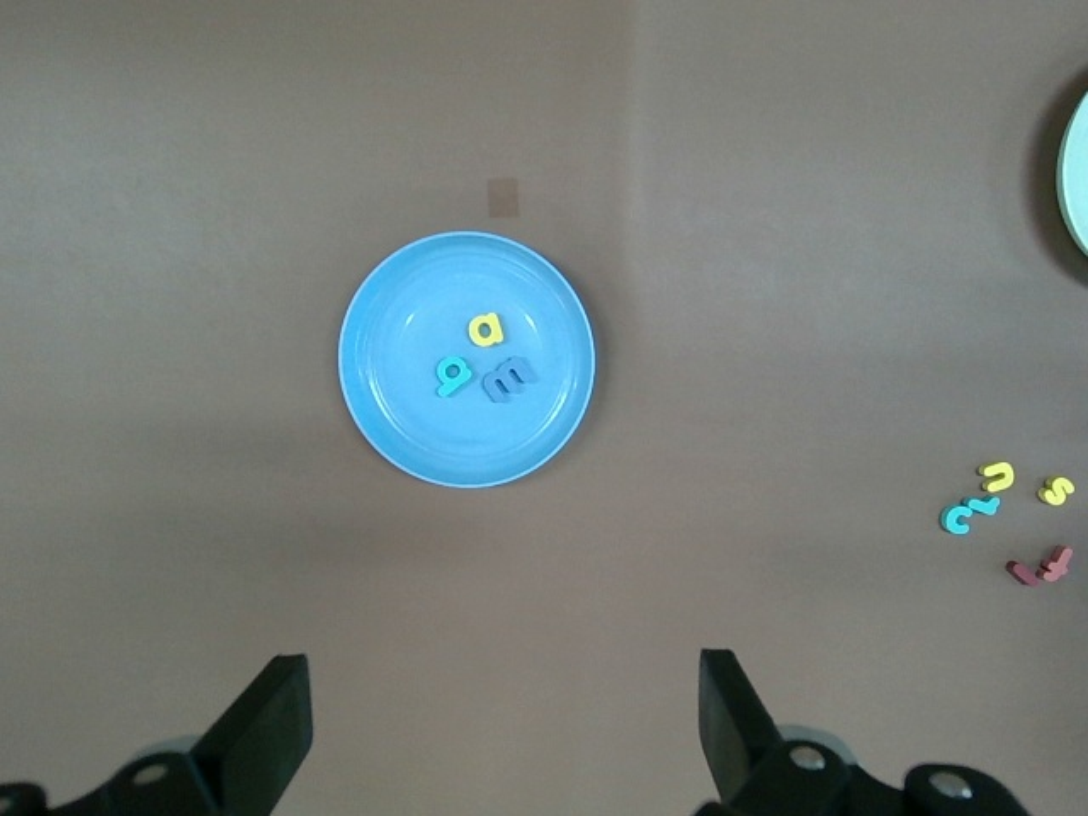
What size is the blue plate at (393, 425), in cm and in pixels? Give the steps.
Physical size ≈ 19.9 cm
Edge pixels: (339, 359), (595, 359)
Size in pixels = 595 - 339 = 256 px
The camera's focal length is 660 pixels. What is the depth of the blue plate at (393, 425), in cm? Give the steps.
Depth = focal length × physical size / size in pixels = 660 × 19.9 / 256 = 51.3 cm
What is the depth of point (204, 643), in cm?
56.2
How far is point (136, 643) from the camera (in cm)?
56.0
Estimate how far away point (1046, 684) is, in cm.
58.5
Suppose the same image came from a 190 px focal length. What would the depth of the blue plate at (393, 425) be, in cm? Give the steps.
Depth = focal length × physical size / size in pixels = 190 × 19.9 / 256 = 14.8 cm
